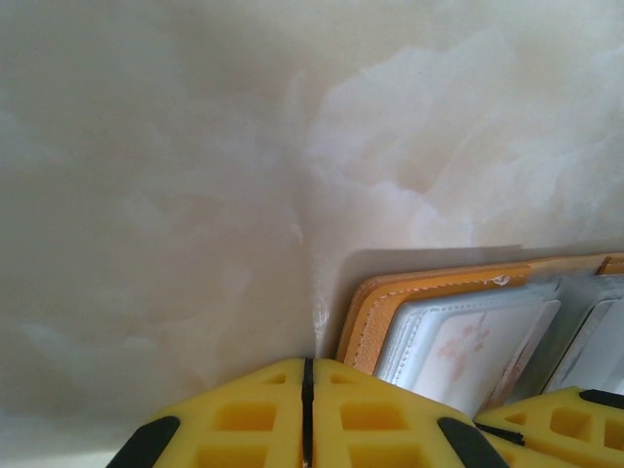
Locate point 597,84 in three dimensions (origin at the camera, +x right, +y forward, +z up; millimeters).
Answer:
(72, 94, 38)

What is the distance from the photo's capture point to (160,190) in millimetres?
60

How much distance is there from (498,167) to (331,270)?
0.048m

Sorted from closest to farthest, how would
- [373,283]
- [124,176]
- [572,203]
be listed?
[124,176], [373,283], [572,203]

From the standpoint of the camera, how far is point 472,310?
99mm

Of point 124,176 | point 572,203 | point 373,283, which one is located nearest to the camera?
point 124,176

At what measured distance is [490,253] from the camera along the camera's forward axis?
105 millimetres

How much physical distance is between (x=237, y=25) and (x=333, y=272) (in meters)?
0.050

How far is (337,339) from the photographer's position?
94mm

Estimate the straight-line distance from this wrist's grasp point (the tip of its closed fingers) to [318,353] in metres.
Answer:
0.007

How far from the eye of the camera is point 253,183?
66 millimetres

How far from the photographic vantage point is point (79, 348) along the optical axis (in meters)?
0.066

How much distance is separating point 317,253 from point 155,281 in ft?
0.103

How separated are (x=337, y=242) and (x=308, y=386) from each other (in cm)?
3.0

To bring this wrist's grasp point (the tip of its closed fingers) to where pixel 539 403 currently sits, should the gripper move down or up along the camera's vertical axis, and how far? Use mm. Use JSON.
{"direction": "down", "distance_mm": 20}

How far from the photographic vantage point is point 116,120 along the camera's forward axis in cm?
5.3

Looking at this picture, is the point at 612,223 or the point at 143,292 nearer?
the point at 143,292

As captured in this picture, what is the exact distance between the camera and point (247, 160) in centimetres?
6.4

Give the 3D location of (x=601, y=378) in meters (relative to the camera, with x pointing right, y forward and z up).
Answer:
(0.117, 0.150, -0.056)

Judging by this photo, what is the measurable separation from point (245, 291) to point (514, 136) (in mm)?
71

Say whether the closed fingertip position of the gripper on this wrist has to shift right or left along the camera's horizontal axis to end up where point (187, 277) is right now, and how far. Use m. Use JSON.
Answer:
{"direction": "left", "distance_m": 0.022}

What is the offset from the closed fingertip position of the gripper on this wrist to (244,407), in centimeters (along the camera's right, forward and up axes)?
(-1.2, -2.3, 0.3)

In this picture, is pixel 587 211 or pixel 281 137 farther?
pixel 587 211

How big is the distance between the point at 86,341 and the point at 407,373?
0.075 m

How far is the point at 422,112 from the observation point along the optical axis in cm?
7.5

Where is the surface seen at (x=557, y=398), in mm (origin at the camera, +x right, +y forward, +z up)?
(82, 124, -53)
